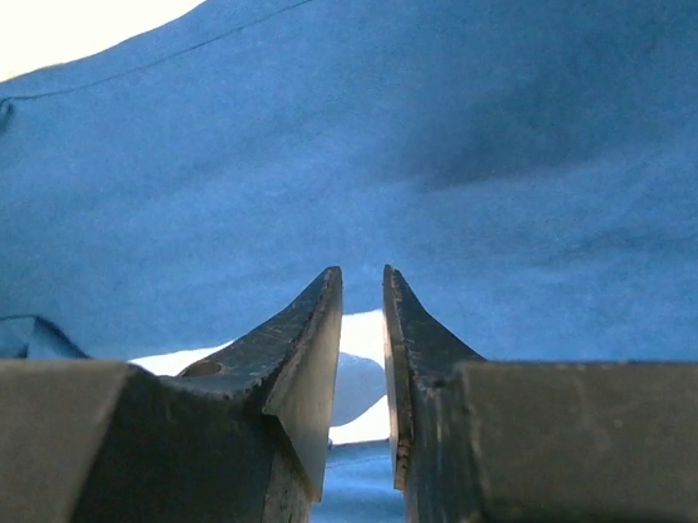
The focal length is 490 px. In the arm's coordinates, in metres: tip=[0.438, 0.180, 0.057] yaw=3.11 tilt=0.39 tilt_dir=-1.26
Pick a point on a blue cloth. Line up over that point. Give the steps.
Blue cloth: pixel (511, 112)
Going straight down, the gripper lands at: (379, 218)
Error right in the image ≈ 0.043 m
Error up in the image ≈ 0.041 m
Image right, in the arm's axes = (cos(yaw), sin(yaw)) = (cos(3.11), sin(3.11)) = (-1.000, 0.032)
Image up, in the arm's axes = (-sin(yaw), cos(yaw)) = (-0.032, -1.000)
Move = error right × image right + error up × image up = 0.043 × (-1.000, 0.032) + 0.041 × (-0.032, -1.000) = (-0.044, -0.040) m
Goal = tip + move = (0.438, 0.180) + (-0.044, -0.040) = (0.394, 0.140) m
Distance to move = √((-0.044)² + (-0.040)²) = 0.059 m
Lined up to begin with (within 0.02 m)? 0.059 ≥ 0.02, so no
